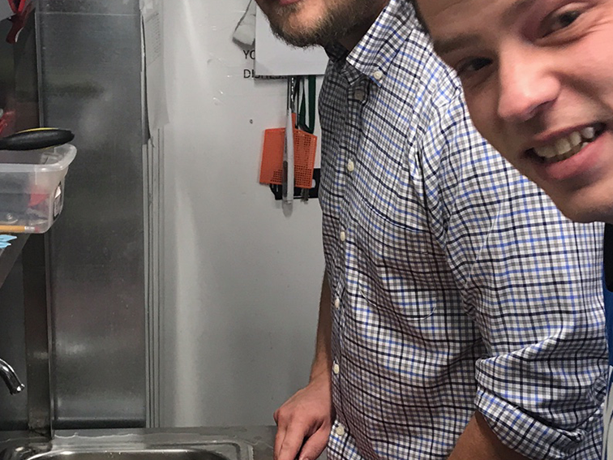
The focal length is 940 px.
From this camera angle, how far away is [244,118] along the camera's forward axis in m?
2.55

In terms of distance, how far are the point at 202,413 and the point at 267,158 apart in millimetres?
782

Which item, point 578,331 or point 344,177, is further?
point 344,177

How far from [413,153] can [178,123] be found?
1.46 metres

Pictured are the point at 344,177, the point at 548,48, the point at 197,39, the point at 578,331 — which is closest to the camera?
the point at 548,48

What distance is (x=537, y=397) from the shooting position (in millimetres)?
1100

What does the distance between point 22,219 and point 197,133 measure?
3.35 feet

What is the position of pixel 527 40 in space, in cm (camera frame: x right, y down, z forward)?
(15, -13, 63)

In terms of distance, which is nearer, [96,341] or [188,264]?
[96,341]

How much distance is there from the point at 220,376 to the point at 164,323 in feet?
0.76

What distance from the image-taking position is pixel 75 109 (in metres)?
2.00

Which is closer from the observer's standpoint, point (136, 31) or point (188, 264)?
point (136, 31)

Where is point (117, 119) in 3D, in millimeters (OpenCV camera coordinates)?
(-405, -236, 2015)

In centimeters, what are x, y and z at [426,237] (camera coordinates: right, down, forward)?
(15, 1, 118)

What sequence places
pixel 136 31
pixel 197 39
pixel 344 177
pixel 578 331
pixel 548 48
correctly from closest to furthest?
1. pixel 548 48
2. pixel 578 331
3. pixel 344 177
4. pixel 136 31
5. pixel 197 39

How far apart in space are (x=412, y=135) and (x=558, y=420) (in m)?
0.39

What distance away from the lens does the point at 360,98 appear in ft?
4.43

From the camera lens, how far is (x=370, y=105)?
1.32 metres

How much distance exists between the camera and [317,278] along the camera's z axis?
2.69 meters

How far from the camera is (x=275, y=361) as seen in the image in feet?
9.02

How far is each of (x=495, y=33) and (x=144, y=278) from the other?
159 cm

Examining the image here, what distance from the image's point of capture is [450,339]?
1236 millimetres

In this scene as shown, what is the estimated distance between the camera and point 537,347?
108 centimetres
